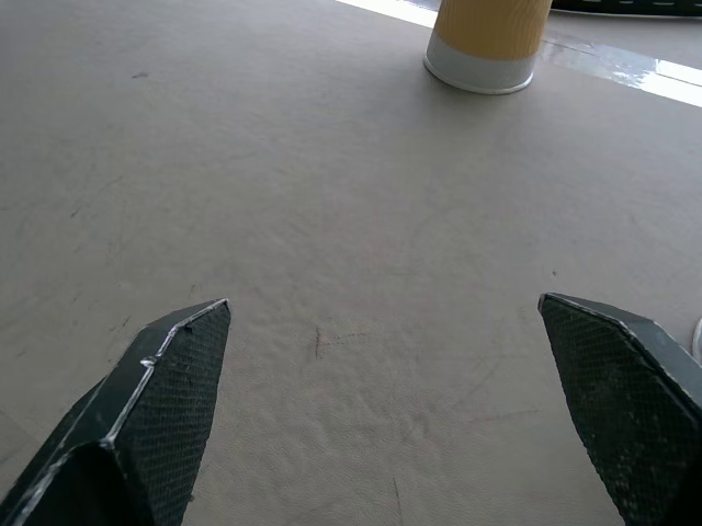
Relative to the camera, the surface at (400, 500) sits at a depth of 0.110 m.
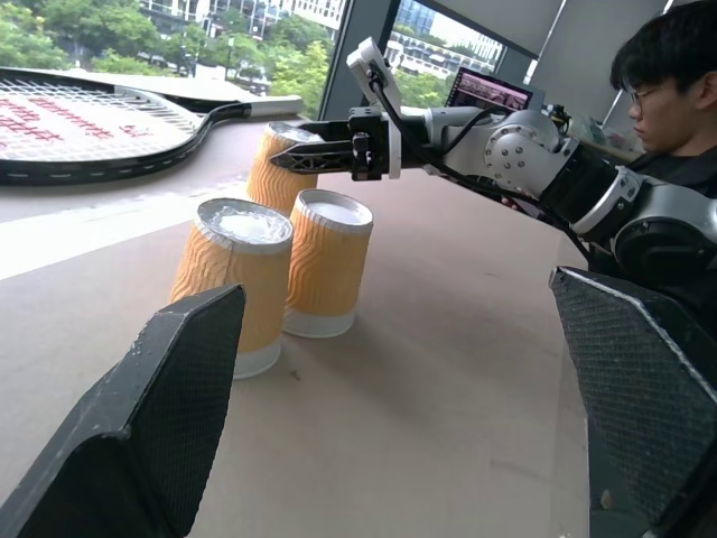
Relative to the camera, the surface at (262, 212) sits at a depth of 0.265 m.
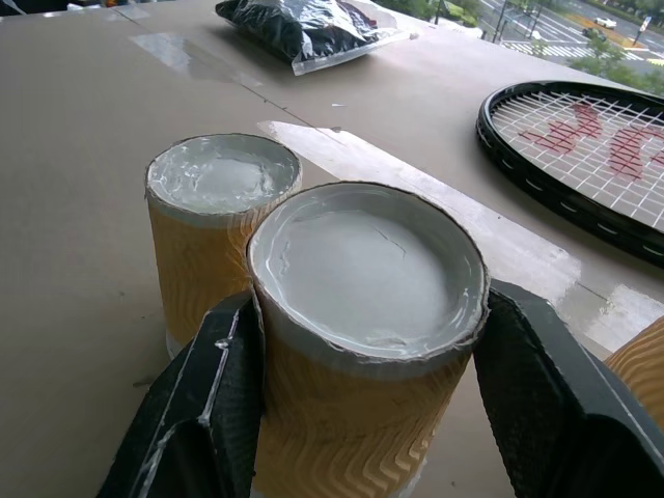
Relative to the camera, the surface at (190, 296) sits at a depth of 0.135 m.
